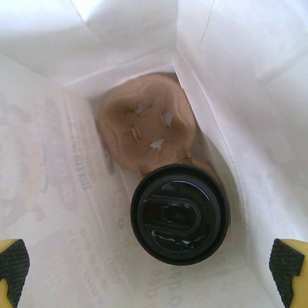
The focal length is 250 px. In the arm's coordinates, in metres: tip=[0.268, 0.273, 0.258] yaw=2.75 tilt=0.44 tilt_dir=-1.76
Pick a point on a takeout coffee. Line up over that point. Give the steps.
Takeout coffee: at (179, 213)
Going straight down, the gripper lands at: (162, 195)
Gap right in the picture ≈ 0.014 m
Gap up in the picture ≈ -0.016 m
Picture right, in the arm's axes = (cos(yaw), sin(yaw)) = (cos(2.75), sin(2.75)) = (-0.924, 0.382)
Picture up, in the arm's axes = (-sin(yaw), cos(yaw)) = (-0.382, -0.924)
Move = gap right · picture right + gap up · picture up = 0.014 · (-0.924, 0.382) + (-0.016) · (-0.382, -0.924) = (-0.007, 0.020) m
New position = tip + move = (0.268, 0.273) + (-0.007, 0.020) = (0.261, 0.293) m
Distance to move = √((-0.007)² + 0.020²) = 0.021 m
Lined up before moving (within 0.02 m)? 0.021 ≥ 0.02, so no
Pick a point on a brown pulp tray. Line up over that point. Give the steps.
Brown pulp tray: at (142, 125)
Going straight down, the gripper lands at: (162, 195)
Gap right in the picture ≈ -0.028 m
Gap up in the picture ≈ 0.070 m
Picture right, in the arm's axes = (cos(yaw), sin(yaw)) = (cos(2.75), sin(2.75)) = (-0.924, 0.382)
Picture up, in the arm's axes = (-sin(yaw), cos(yaw)) = (-0.382, -0.924)
Move = gap right · picture right + gap up · picture up = -0.028 · (-0.924, 0.382) + 0.070 · (-0.382, -0.924) = (-0.001, -0.075) m
New position = tip + move = (0.268, 0.273) + (-0.001, -0.075) = (0.267, 0.198) m
Distance to move = √((-0.001)² + (-0.075)²) = 0.075 m
Lined up before moving (within 0.02 m)? 0.075 ≥ 0.02, so no
